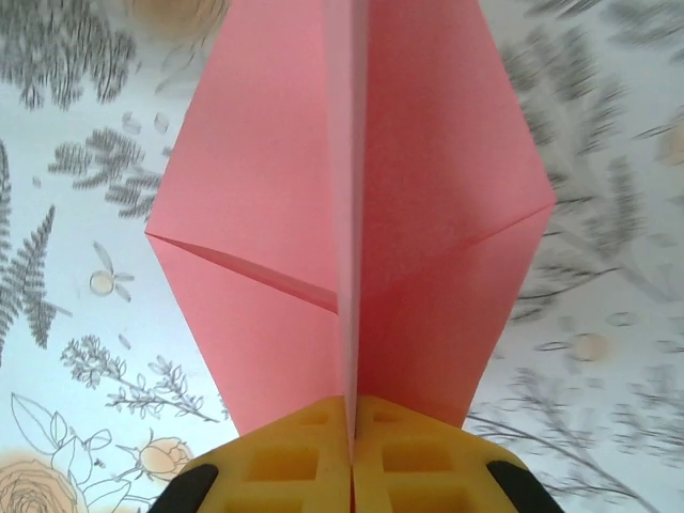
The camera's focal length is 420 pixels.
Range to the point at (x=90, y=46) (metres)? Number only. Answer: 0.136
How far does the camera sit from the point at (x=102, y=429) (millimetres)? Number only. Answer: 147
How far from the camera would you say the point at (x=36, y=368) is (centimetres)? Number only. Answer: 14.8
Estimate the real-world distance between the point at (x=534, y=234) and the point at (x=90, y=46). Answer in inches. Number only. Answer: 5.8
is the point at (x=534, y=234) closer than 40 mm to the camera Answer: no
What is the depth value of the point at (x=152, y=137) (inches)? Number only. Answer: 5.4
